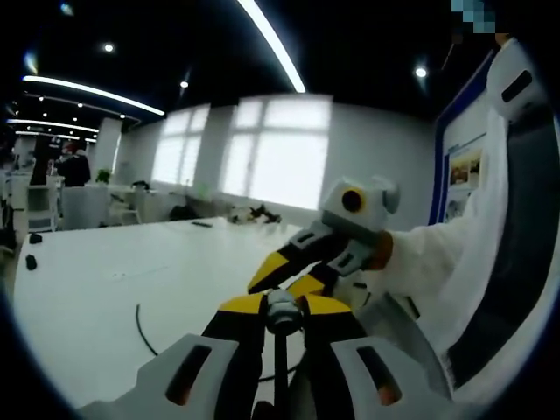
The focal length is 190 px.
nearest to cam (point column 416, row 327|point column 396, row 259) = point column 416, row 327
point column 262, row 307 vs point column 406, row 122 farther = point column 406, row 122
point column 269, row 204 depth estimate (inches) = 101.5
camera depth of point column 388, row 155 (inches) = 80.3
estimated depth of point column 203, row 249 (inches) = 34.7
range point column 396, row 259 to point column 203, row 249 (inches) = 34.6
